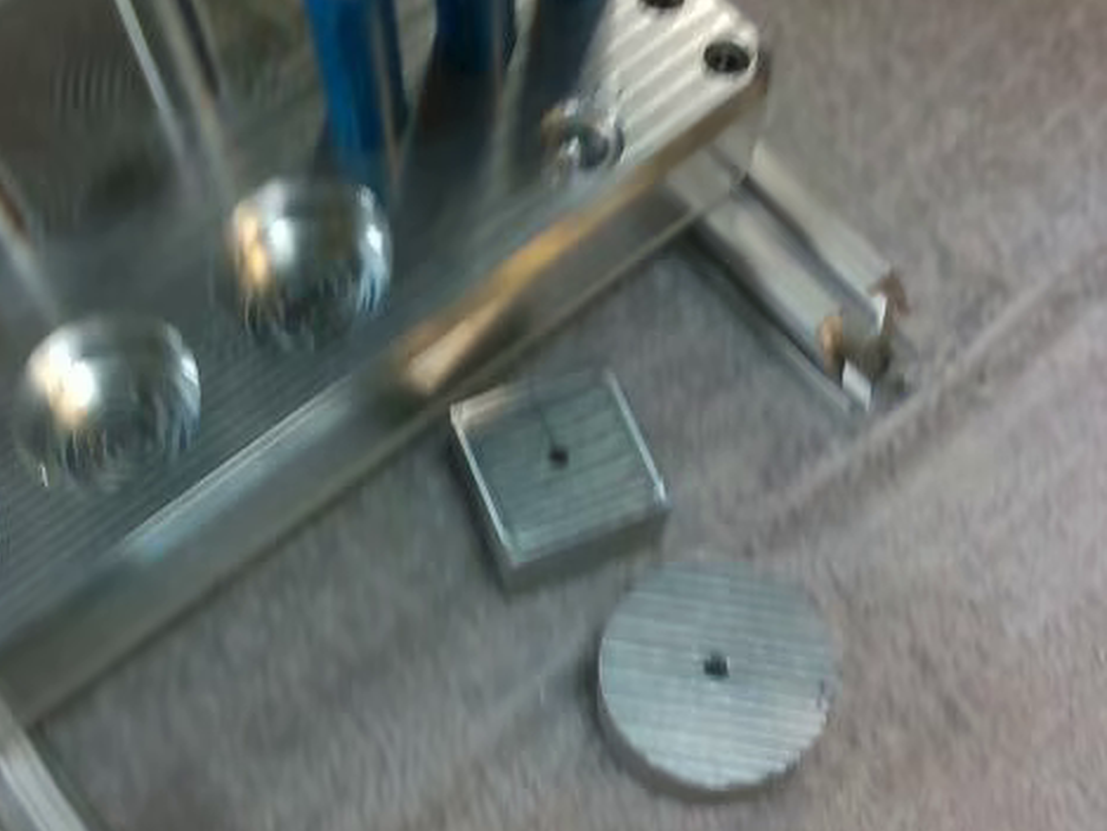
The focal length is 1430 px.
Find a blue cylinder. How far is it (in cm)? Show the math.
Location: (359, 100)
Edges: (317, 56), (398, 45)
Span in pixels = sqrt((398 - 317)^2 + (56 - 45)^2) = 82 px
Actual span: about 1.7 cm
Depth = focal length * actual span / span in pixels = 1430 * 1.7 / 82 = 29.6 cm
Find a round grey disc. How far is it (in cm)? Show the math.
Location: (716, 659)
Edges: (600, 681), (834, 681)
Span in pixels = 834 - 600 = 234 px
Actual span: about 4.8 cm
Depth = focal length * actual span / span in pixels = 1430 * 4.8 / 234 = 29.3 cm
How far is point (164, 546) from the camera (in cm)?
30.3
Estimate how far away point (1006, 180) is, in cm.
36.6
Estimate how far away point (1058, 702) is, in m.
0.324
